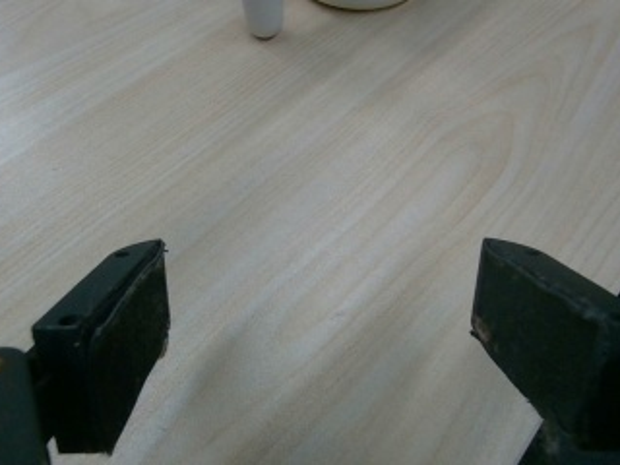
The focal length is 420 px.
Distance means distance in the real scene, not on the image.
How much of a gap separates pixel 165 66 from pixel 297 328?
0.132 m

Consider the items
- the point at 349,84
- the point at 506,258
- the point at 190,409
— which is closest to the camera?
the point at 506,258

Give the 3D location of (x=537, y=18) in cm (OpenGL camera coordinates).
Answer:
(10.7, 10.1, -20.3)

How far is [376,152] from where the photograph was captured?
0.526 feet

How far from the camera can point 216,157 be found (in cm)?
15.8

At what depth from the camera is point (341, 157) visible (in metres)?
0.159

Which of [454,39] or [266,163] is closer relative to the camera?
[266,163]

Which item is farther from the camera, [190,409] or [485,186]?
[485,186]

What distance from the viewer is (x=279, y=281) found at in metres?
0.133

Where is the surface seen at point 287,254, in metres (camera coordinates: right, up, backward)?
(-0.008, -0.007, -0.138)

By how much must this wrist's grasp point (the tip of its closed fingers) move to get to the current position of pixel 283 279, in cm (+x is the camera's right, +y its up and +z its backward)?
(-1.2, -0.8, -2.0)

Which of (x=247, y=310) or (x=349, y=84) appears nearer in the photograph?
(x=247, y=310)

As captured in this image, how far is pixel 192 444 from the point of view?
4.31 inches

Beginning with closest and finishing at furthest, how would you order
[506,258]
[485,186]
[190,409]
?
[506,258] < [190,409] < [485,186]

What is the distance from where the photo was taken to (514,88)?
17.8cm

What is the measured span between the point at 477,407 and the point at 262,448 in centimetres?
5.9

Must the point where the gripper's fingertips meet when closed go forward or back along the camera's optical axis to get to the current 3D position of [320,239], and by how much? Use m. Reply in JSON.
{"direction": "forward", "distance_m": 0.027}

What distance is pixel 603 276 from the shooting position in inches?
5.38

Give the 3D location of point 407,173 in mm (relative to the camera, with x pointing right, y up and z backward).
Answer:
(35, 22, -156)

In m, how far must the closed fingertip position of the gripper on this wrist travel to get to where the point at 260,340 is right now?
0.032

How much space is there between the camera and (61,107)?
17.0 centimetres

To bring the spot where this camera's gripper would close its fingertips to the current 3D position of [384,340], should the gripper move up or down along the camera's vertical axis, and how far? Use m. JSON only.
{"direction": "down", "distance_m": 0.024}

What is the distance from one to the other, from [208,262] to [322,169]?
54 mm

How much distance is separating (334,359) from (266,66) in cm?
12.8

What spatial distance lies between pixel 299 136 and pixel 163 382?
0.100 m

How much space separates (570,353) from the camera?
70 mm
